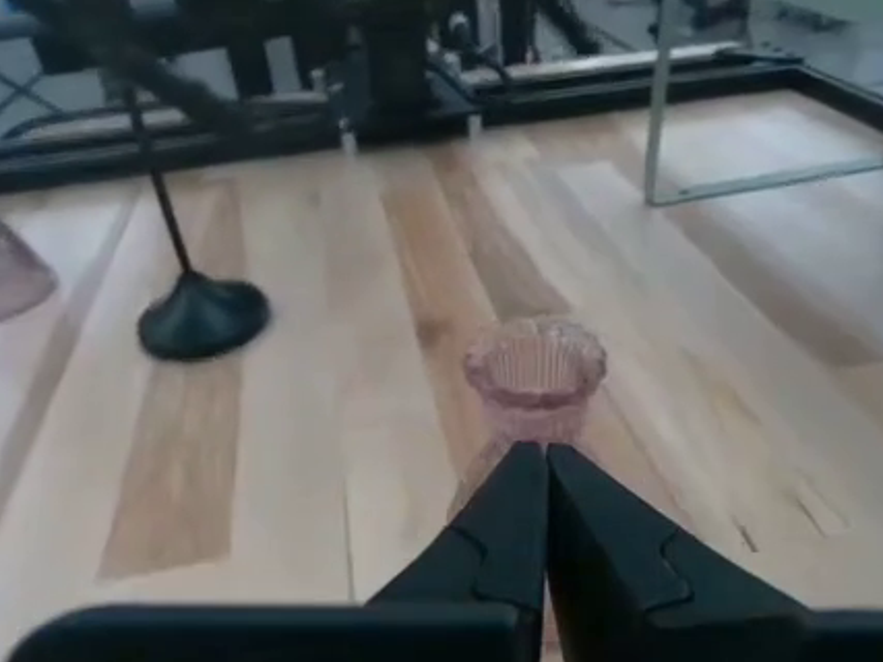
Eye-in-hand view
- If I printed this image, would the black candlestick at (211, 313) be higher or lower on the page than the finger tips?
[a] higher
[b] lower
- a
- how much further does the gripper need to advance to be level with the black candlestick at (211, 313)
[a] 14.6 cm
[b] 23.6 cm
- b
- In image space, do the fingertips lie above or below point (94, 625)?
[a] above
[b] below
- a
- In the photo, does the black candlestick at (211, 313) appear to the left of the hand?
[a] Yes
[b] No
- a
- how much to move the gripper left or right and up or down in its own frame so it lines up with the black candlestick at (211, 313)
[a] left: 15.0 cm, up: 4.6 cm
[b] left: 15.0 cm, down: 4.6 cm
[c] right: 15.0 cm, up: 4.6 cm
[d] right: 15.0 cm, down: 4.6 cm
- b
